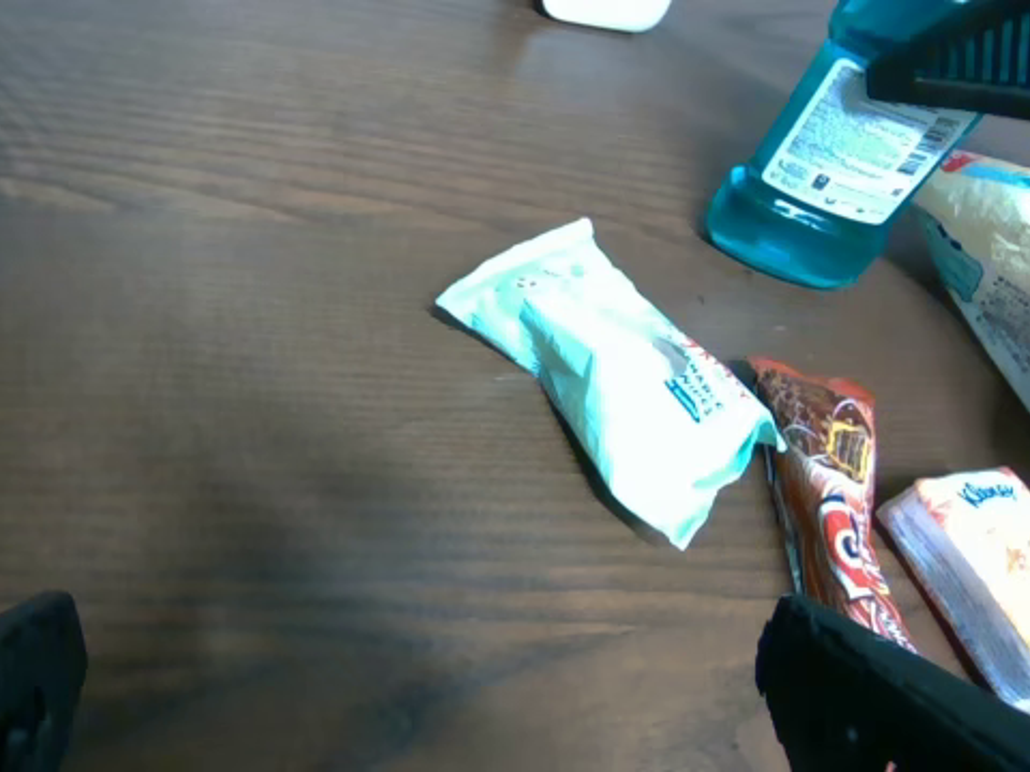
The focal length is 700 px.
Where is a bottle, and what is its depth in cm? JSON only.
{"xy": [805, 206], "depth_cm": 29.8}
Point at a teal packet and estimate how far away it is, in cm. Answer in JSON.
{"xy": [672, 421], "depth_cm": 22.9}
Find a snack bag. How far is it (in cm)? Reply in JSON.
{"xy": [825, 406], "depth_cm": 25.4}
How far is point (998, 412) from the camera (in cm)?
31.3
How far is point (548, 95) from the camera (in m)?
0.393
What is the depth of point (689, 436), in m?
0.229
